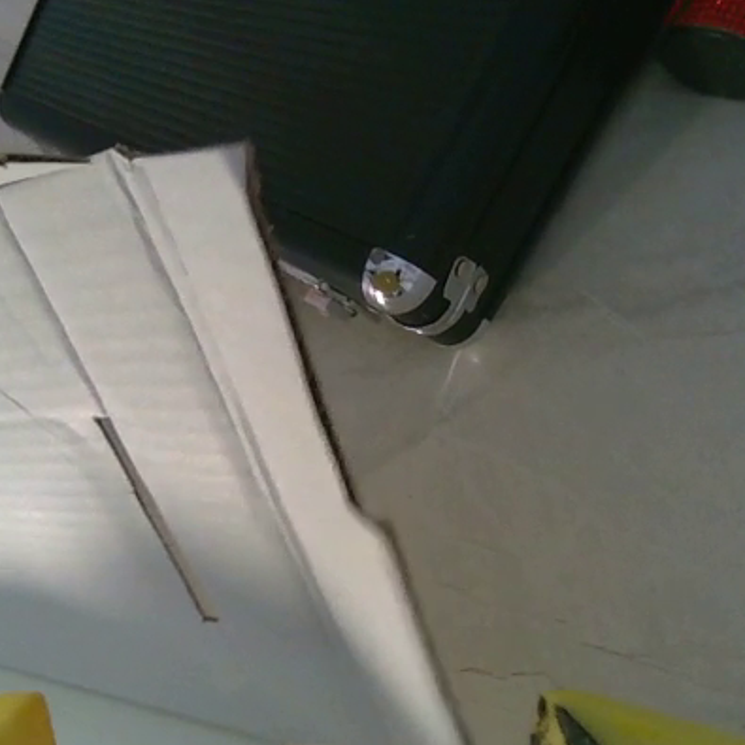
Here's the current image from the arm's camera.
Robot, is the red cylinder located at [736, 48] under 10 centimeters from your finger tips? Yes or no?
No

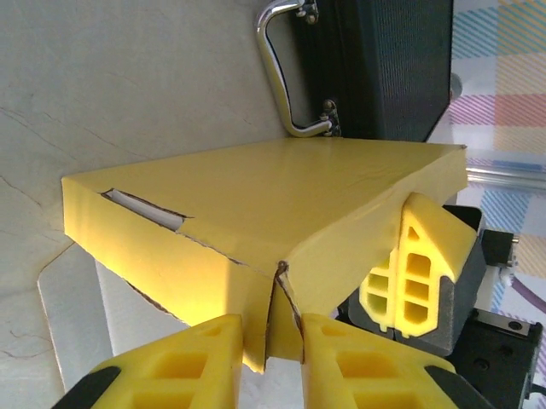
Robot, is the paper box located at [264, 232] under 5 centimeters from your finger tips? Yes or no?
Yes

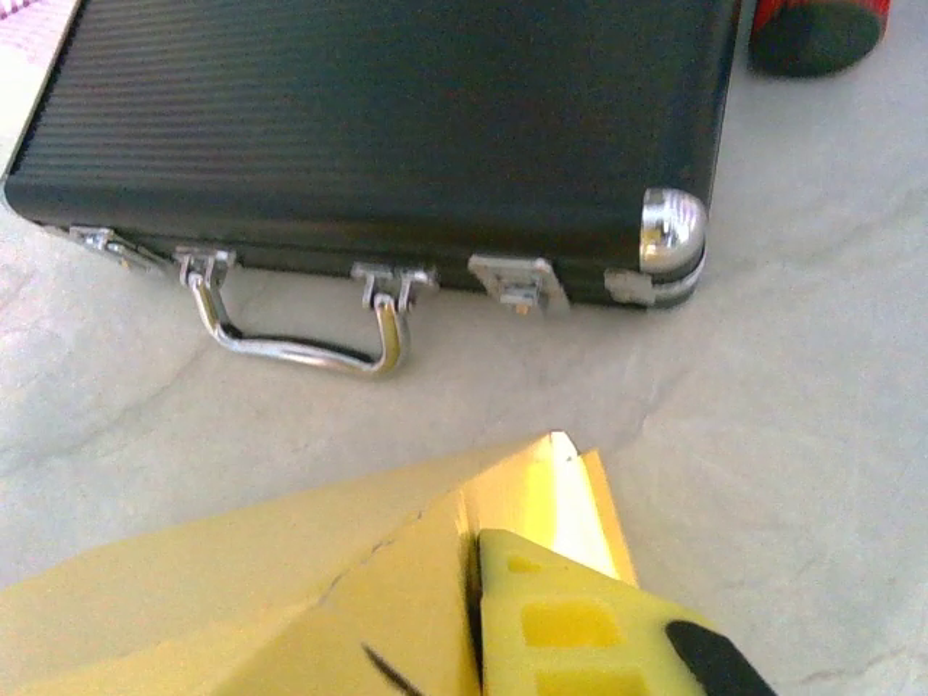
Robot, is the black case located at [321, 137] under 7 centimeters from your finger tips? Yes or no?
No

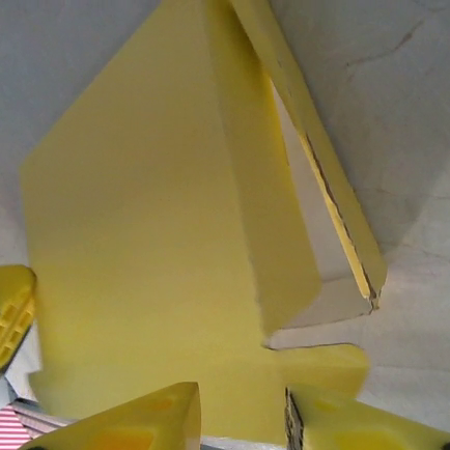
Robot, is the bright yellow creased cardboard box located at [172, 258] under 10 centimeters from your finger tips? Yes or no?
Yes

